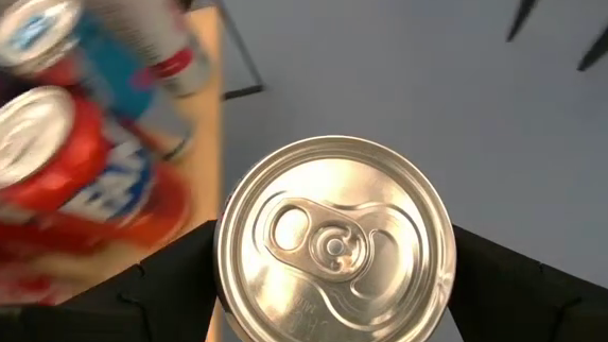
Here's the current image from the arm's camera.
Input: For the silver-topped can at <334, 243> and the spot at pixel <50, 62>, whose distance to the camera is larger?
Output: spot at pixel <50, 62>
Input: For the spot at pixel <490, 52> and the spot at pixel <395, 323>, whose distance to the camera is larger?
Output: spot at pixel <490, 52>
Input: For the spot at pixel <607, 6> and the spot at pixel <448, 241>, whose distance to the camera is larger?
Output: spot at pixel <607, 6>
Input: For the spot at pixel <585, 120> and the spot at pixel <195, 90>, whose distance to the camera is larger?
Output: spot at pixel <585, 120>
